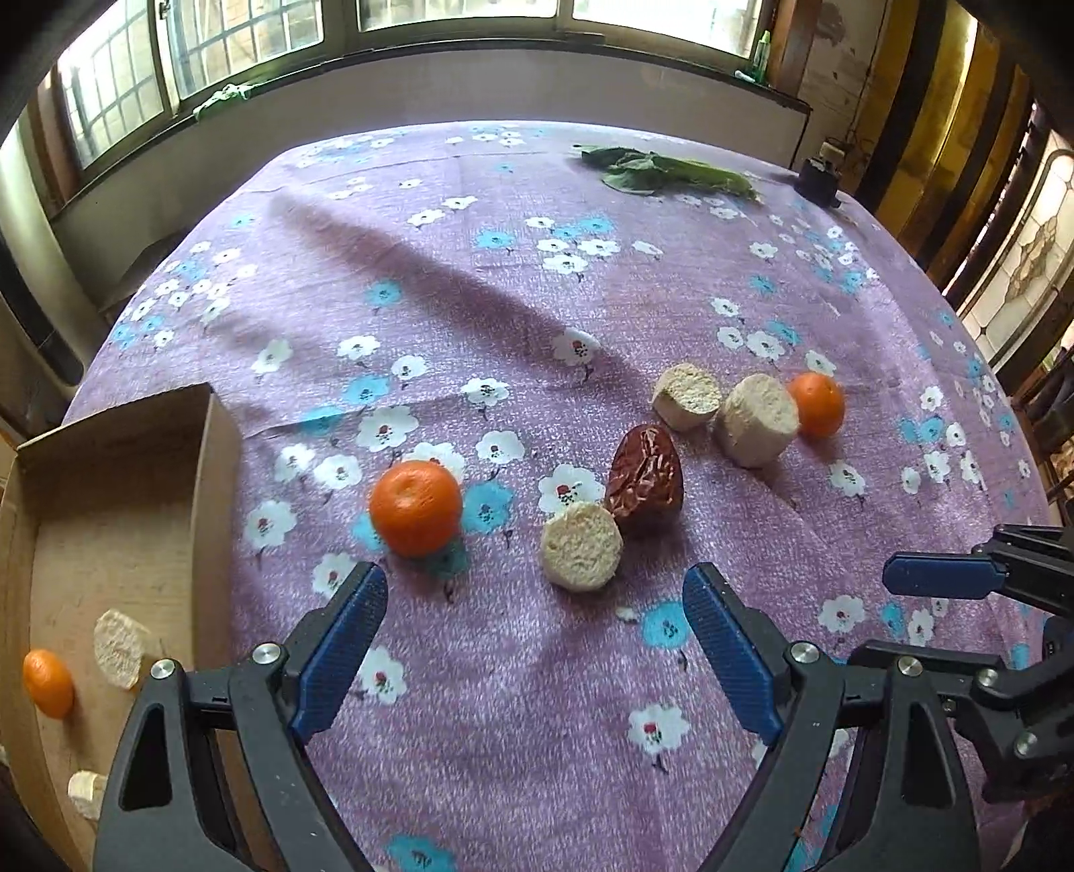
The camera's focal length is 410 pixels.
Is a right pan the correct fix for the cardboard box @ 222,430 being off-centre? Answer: no
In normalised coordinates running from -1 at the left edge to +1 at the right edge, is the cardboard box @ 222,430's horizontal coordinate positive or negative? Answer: negative
